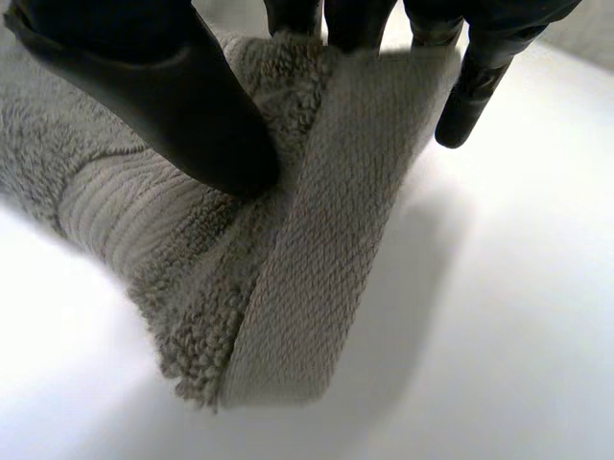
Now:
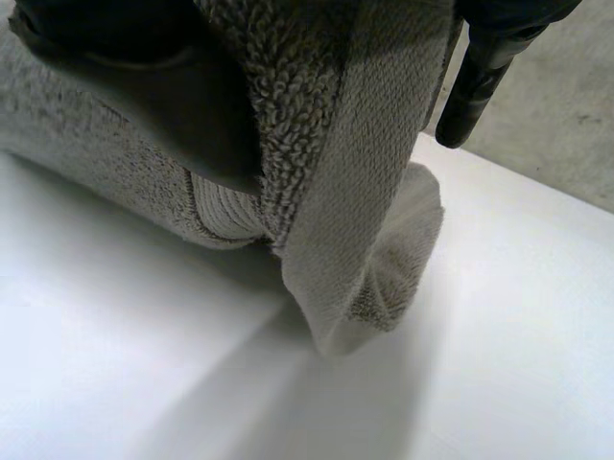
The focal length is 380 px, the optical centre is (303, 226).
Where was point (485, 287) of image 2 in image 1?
[594, 192]
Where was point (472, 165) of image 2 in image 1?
[565, 65]
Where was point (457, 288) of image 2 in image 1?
[560, 190]
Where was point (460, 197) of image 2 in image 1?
[554, 97]
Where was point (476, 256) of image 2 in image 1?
[580, 158]
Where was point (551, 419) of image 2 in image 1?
out of view
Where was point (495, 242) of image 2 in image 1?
[601, 146]
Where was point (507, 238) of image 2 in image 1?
out of view
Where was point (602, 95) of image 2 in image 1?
out of view
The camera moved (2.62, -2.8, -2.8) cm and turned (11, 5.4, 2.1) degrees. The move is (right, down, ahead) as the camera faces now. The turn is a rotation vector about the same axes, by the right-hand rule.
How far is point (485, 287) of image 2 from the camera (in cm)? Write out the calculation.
Same point in image 1: (594, 192)
Lens distortion: small
With the camera's turn undone = (594, 192) rotated by (-11, -5.4, -2.1) degrees = (541, 256)
Disparity in x = 541 - 485 = 56 px
Pixels from centre = 541 - 303 = 238 px
Depth = (focal length * move right - pixels from centre * move ahead) / disparity = (380 * 2.62 - 238 * (-2.8)) / 56 = (995.6 - (-666.4)) / 56 = 1662 / 56 = 29.7 cm
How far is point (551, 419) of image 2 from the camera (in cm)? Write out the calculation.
Same point in image 1: out of view, so can't triangulate
Depth ~ 20.9 cm
